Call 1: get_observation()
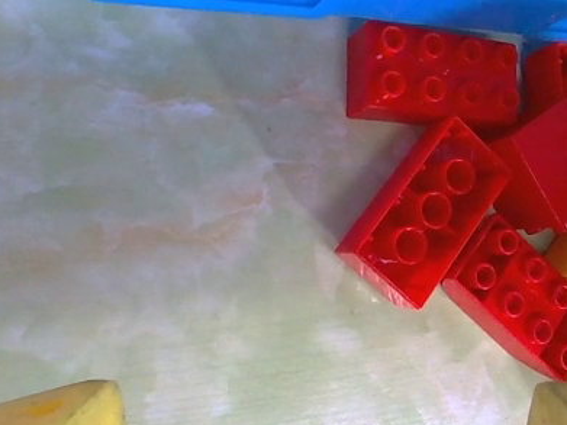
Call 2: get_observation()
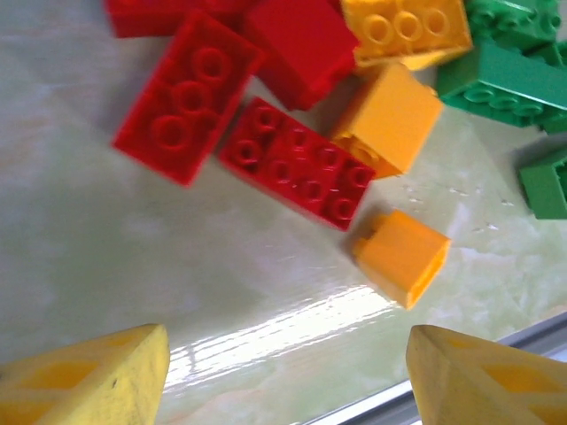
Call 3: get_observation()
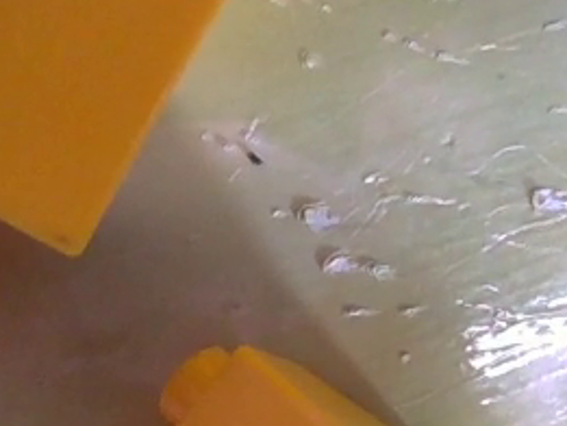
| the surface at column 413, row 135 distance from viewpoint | 10 centimeters |
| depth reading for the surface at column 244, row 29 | 9 centimeters |
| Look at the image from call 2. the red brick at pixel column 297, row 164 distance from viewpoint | 15 centimeters |
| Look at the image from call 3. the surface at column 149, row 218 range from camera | 9 centimeters |
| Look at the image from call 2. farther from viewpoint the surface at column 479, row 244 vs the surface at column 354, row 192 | the surface at column 479, row 244 |
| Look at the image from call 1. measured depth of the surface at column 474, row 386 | 22 centimeters |
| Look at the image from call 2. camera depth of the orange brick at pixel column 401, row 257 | 16 centimeters |
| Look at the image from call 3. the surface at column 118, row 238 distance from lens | 9 centimeters |
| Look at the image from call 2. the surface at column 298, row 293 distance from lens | 17 centimeters |
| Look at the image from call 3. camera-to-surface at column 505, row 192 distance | 10 centimeters |
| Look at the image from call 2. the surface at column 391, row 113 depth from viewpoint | 15 centimeters |
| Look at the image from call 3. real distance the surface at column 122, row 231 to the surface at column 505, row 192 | 4 centimeters |
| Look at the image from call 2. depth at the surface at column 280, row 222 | 17 centimeters |
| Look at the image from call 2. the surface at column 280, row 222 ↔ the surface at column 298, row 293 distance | 4 centimeters |
